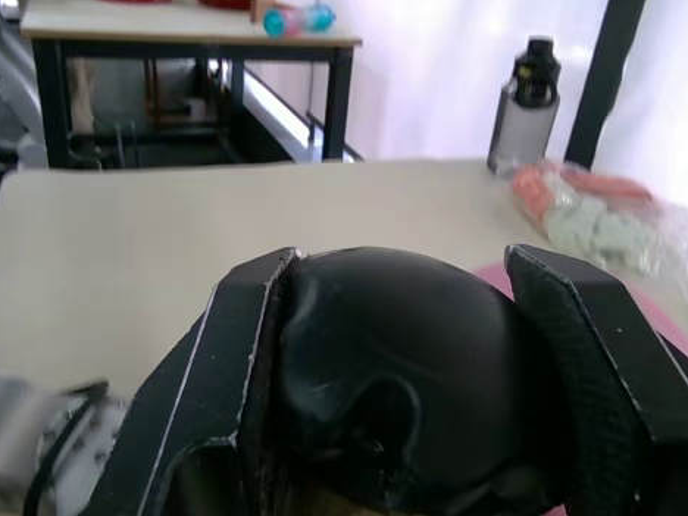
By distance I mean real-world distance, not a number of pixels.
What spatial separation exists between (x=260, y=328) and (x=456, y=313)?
2.5cm

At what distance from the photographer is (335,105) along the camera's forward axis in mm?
1565

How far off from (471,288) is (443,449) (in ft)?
0.082

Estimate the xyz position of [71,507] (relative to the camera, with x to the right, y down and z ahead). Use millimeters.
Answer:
(-118, 108, 252)

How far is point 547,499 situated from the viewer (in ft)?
0.229

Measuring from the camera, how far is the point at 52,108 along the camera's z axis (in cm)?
131.4

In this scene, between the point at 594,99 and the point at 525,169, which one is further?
the point at 594,99

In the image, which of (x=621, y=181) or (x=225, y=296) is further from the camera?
(x=621, y=181)

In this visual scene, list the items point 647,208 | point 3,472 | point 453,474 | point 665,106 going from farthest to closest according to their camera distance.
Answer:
point 665,106 > point 647,208 > point 3,472 > point 453,474

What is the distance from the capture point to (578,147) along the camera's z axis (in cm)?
99.6

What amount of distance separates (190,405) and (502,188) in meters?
0.797

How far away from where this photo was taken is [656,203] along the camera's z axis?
0.662 metres

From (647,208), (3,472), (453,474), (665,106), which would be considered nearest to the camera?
(453,474)

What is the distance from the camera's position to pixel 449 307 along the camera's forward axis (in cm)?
7.5

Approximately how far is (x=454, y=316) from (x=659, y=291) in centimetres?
59.1

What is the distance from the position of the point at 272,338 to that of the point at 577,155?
1037 millimetres

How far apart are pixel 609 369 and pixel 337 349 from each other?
31 millimetres

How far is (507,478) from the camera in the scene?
64 mm

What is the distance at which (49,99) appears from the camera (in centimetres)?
130.3

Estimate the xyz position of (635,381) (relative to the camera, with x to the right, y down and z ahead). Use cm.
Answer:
(3.2, 1.3, 6.2)

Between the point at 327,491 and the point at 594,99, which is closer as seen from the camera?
the point at 327,491

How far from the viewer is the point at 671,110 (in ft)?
2.815

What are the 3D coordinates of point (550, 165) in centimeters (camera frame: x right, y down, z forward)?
(26.6, -11.9, 72.4)
